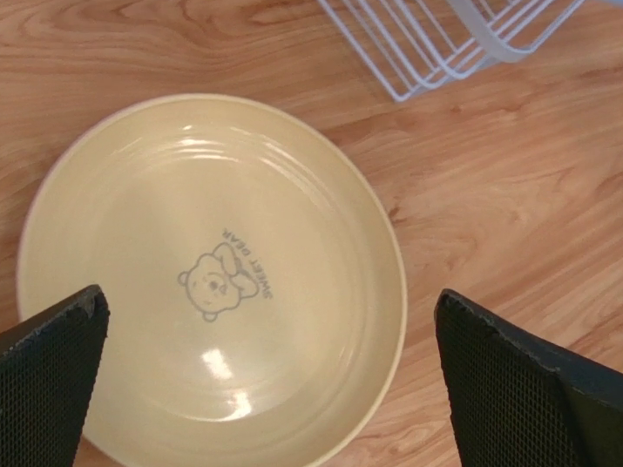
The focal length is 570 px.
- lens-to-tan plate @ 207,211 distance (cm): 31.3
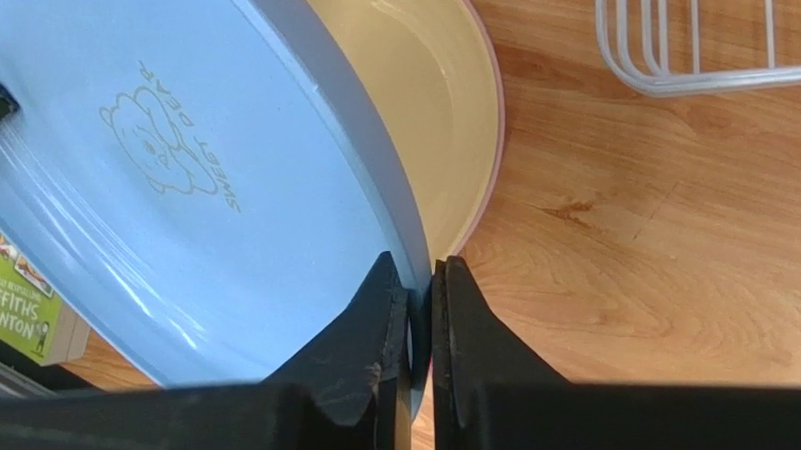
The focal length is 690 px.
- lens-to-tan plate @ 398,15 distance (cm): 36.0
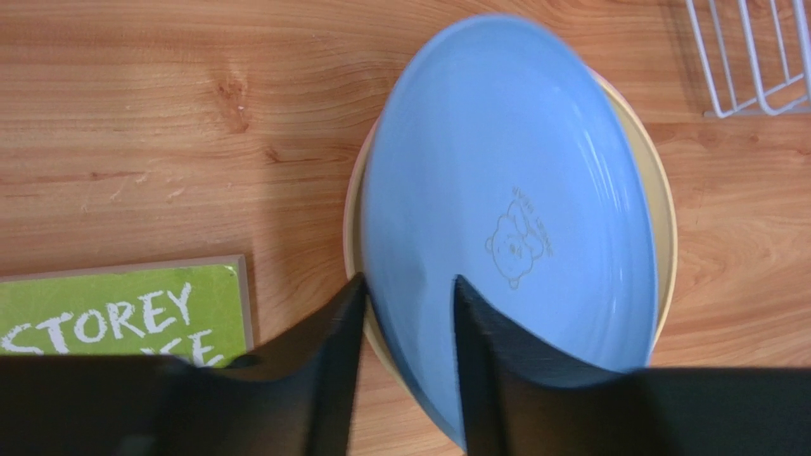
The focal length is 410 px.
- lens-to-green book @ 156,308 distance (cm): 15.3
